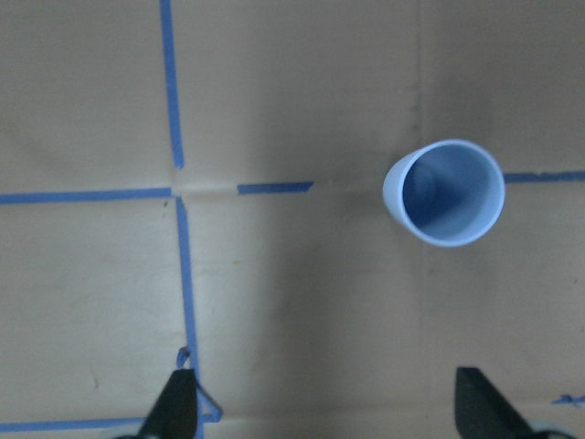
### Does the spot at 185,91 sit beyond the 0.2 metres mark from the camera?
yep

### what depth is the spot at 98,411 at
Give it in m. Roughly is fine.
0.44

### what is distance of the spot at 193,163 to the camera
Give it in m. Roughly is fine.
0.41

### If I'm looking through this camera, how far away is the spot at 186,186 (m)? Roughly is fine.
0.41

### How far from the camera would you say the spot at 398,80 is (m)? Roughly is fine.
0.40

### At what distance from the camera does the spot at 274,421 appear (m)? Roughly is fine.
0.44

### What distance is the spot at 69,217 from the camera at (m)? Roughly is fine.
0.41

